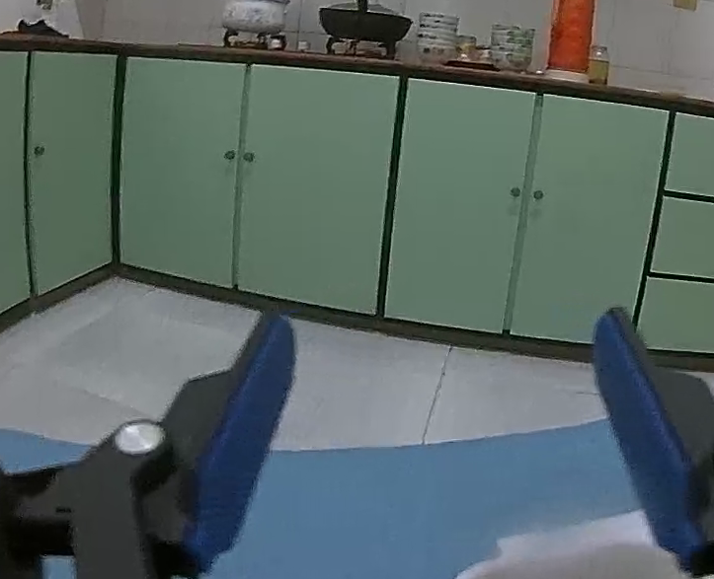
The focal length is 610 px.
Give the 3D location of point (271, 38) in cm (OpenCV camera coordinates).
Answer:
(-30.6, -82.4, 190.4)

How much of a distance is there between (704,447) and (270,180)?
1.756 m

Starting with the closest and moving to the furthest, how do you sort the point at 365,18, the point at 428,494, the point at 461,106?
the point at 428,494 < the point at 461,106 < the point at 365,18

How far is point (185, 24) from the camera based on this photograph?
2.263 metres

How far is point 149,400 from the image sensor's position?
135.1 cm

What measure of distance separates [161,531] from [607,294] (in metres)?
1.696

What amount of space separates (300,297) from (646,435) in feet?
5.887

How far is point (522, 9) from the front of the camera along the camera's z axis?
6.269 feet

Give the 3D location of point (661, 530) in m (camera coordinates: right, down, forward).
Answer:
(0.047, 0.042, 0.086)

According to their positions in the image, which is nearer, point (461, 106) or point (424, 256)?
point (461, 106)

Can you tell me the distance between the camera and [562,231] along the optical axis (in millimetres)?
1589

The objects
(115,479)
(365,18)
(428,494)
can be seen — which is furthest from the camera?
(365,18)

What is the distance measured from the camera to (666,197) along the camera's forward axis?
148.1 cm

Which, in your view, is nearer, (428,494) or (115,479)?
(115,479)

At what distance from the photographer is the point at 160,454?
8.9cm

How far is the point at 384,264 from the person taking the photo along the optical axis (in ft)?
5.784

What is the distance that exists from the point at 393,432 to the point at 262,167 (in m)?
0.879

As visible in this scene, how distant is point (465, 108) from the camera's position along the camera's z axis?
5.093ft

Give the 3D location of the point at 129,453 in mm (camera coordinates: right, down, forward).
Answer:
(-35, 26, 88)

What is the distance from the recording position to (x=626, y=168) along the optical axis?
148.5cm

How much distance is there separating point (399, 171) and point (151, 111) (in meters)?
0.833

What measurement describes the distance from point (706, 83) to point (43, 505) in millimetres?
2282

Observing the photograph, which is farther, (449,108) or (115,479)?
(449,108)
